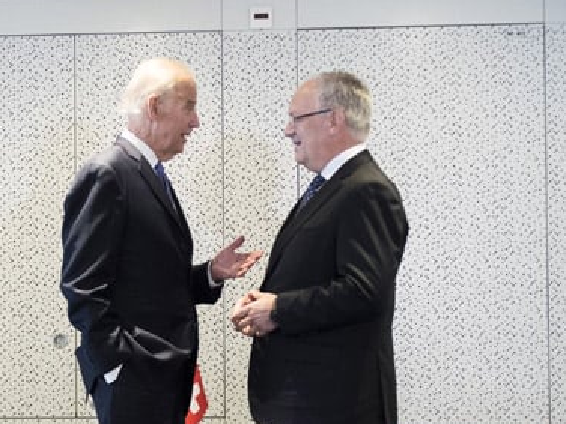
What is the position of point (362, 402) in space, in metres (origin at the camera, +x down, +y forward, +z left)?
(0.56, 3.71, -0.23)

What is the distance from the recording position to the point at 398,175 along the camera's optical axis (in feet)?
19.8

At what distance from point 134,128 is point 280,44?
2.29 meters

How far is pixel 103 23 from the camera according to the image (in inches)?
236

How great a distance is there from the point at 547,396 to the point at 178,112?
283 cm

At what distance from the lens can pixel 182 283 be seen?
3.74 metres

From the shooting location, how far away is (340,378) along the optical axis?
12.2ft

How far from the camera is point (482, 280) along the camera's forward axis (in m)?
5.98

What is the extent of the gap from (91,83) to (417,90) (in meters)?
1.53

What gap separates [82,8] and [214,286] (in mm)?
2407

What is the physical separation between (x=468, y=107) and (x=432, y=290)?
87 cm

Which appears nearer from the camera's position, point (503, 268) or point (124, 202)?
point (124, 202)

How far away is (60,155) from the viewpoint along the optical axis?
19.5 feet

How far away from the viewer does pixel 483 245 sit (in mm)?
6003

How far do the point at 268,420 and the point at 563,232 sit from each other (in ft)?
8.65

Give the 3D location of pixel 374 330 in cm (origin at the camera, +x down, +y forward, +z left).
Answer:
(35, 380, -27)

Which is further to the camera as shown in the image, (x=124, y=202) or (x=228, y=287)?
(x=228, y=287)

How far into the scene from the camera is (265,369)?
3864 mm

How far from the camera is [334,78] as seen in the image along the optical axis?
13.0 feet

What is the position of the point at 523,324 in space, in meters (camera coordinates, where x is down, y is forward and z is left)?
(0.52, 5.96, -1.09)

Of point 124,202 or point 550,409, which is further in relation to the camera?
point 550,409
